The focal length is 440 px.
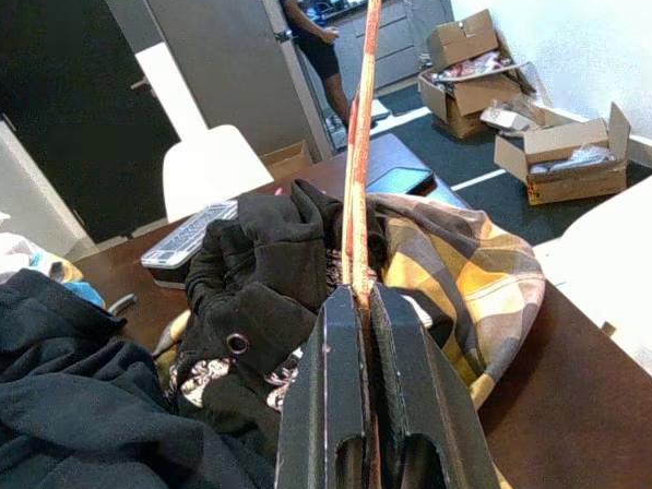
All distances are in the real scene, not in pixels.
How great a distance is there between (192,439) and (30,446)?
0.096m

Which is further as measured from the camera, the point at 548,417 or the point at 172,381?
the point at 172,381

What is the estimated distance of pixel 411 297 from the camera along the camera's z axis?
279mm

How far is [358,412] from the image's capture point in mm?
68

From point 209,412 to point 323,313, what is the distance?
0.684 feet

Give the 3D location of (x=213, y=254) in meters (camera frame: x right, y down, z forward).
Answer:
(-0.087, 0.008, 0.344)

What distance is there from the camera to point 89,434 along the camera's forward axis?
0.218 m

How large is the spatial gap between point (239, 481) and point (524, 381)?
0.579ft

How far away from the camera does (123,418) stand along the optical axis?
0.227 metres

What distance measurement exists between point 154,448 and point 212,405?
2.02 inches

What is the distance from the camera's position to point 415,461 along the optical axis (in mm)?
67

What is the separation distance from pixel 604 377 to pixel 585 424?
3.3cm

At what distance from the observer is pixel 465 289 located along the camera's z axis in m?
0.327

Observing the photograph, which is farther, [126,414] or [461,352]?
[461,352]

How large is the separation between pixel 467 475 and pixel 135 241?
0.778 meters

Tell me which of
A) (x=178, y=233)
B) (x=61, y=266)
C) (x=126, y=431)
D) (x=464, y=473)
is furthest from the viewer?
(x=178, y=233)

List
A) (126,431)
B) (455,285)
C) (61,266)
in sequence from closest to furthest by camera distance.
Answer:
(126,431)
(455,285)
(61,266)

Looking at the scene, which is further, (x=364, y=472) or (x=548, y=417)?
(x=548, y=417)

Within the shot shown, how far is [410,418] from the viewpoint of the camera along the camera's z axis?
0.220 ft

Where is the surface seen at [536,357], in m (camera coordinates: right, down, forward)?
(0.134, 0.072, 0.280)

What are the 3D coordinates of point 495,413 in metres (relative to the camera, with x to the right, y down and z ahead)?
(0.101, 0.100, 0.261)

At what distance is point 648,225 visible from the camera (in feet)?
2.534

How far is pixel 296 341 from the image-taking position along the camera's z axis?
0.237m
